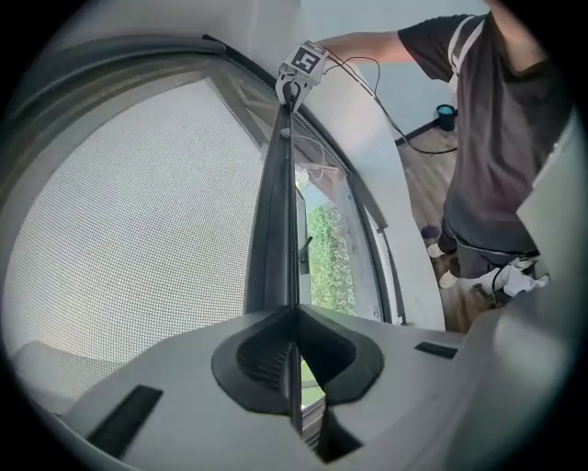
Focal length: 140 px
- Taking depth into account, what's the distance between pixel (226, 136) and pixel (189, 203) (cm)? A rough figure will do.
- 28 cm
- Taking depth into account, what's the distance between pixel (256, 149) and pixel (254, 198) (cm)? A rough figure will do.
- 25 cm
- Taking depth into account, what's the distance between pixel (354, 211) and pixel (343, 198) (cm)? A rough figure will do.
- 12 cm
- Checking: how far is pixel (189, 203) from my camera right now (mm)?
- 232 mm
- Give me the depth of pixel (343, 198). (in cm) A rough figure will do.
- 68 cm
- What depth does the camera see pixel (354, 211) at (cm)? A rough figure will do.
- 60 cm
